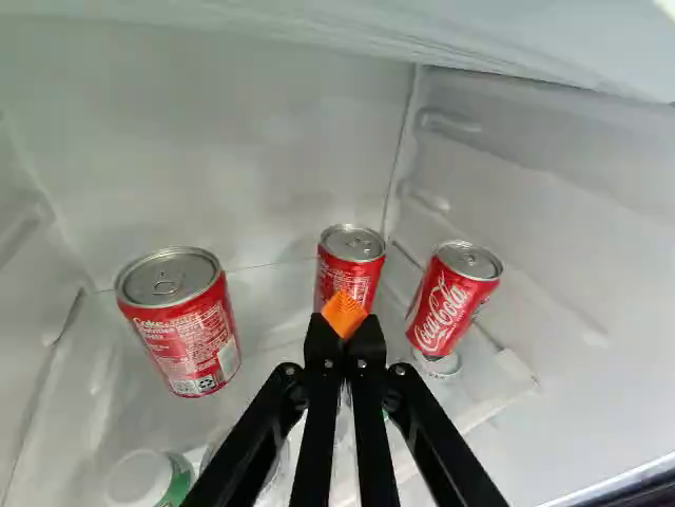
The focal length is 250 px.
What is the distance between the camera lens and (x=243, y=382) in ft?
1.17

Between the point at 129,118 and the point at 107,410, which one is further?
the point at 107,410

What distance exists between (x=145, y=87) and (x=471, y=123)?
0.967ft

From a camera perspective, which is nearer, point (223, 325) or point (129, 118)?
point (223, 325)

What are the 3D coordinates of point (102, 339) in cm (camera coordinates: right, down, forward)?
(-27.0, 8.3, 27.3)

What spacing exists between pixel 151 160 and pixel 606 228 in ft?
1.24

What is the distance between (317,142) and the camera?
0.940ft

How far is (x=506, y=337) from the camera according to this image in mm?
257

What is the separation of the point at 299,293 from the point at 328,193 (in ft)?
0.52

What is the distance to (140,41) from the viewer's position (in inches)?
7.41

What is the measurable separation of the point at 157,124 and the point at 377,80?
0.731 ft

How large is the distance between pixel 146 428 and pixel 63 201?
251 millimetres

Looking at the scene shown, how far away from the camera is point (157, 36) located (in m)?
0.19

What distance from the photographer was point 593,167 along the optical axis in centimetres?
17.3

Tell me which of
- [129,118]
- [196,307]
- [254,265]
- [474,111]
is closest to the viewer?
[196,307]

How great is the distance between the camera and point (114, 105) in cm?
20.2

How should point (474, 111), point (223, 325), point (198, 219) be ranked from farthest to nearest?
point (198, 219)
point (474, 111)
point (223, 325)

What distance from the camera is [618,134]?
15.8 cm

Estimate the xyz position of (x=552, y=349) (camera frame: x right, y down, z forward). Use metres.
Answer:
(0.181, 0.075, 0.221)

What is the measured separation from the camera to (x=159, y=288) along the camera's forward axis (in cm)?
14.2

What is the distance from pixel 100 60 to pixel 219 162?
0.352 feet

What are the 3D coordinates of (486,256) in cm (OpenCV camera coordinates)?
(11.7, -0.6, 21.2)

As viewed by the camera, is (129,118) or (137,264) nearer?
(137,264)
